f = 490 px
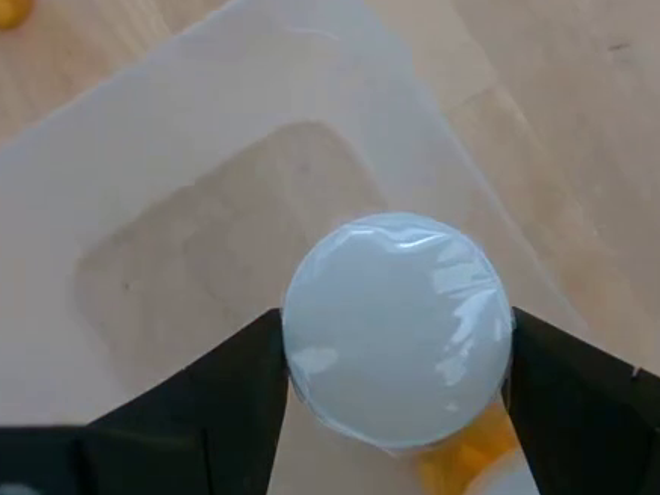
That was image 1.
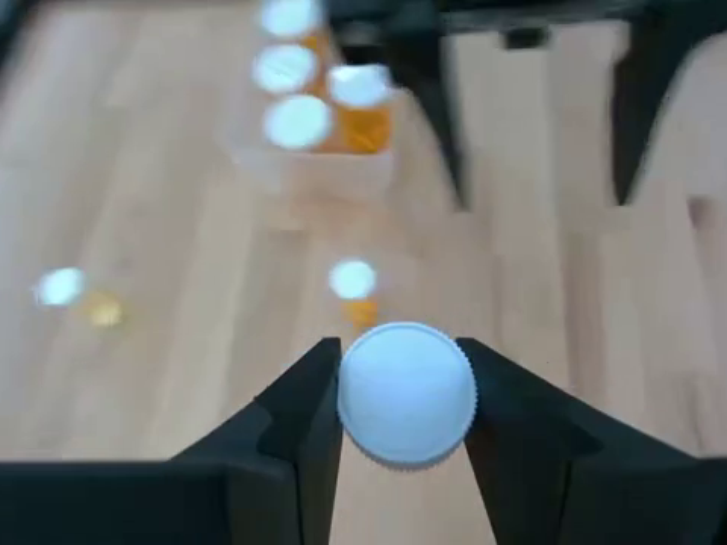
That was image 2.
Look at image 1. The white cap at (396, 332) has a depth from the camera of 0.088 m.
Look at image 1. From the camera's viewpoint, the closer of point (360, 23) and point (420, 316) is point (420, 316).
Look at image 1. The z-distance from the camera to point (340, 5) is 0.174 m.
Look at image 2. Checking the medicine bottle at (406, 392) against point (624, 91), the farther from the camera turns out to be point (624, 91).
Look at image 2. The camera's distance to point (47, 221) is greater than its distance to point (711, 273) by 0.079 m.
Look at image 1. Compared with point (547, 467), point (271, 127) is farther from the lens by 0.089 m.
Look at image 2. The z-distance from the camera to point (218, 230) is 0.389 m.
